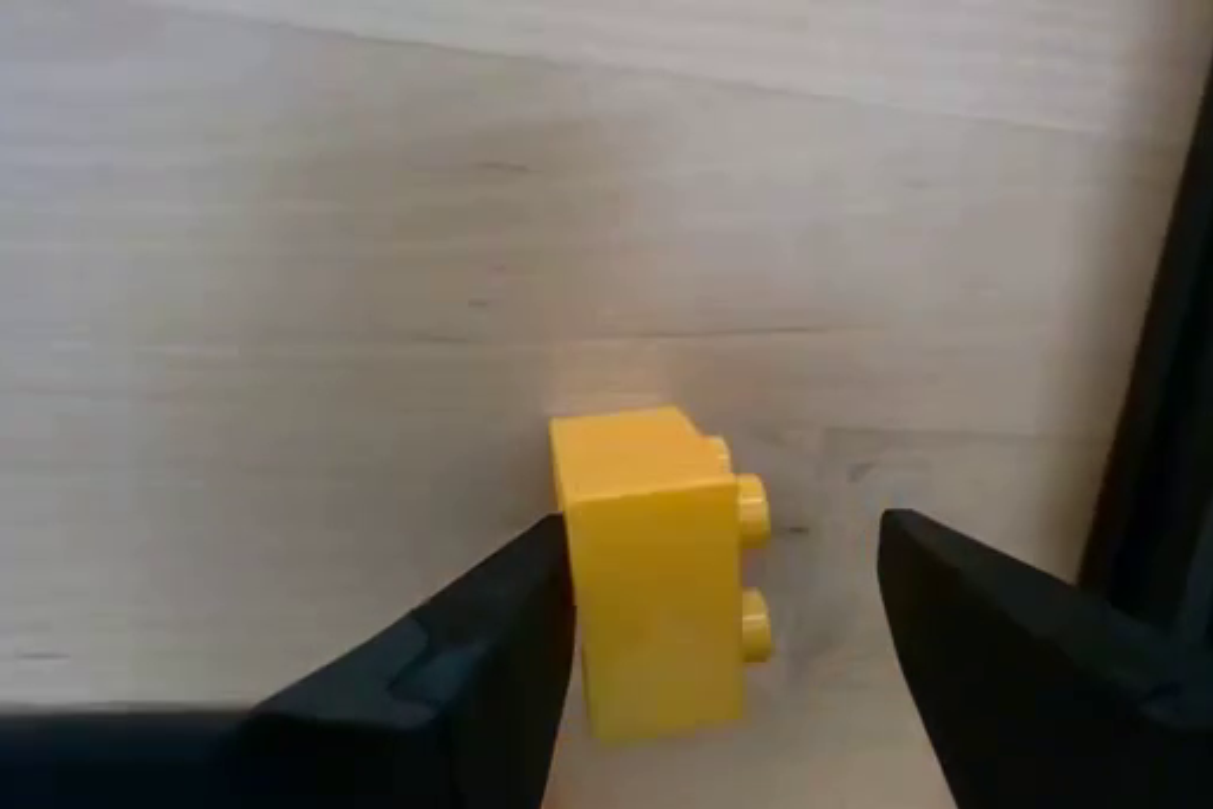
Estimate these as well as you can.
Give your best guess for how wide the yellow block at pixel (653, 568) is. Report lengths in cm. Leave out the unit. 2.0
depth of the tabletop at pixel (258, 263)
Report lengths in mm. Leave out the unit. 101
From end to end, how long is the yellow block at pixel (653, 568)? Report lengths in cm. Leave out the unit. 4.3
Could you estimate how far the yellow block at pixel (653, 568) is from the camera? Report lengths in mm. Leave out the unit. 92
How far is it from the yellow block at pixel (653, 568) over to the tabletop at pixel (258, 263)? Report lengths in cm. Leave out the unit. 6.6
